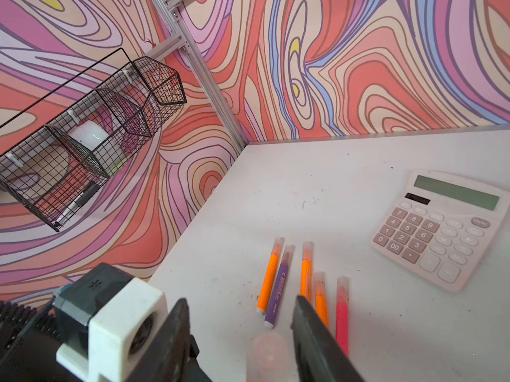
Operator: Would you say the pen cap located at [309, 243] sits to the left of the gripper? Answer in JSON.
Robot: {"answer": false}
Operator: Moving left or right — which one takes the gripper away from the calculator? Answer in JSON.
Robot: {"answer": "left"}
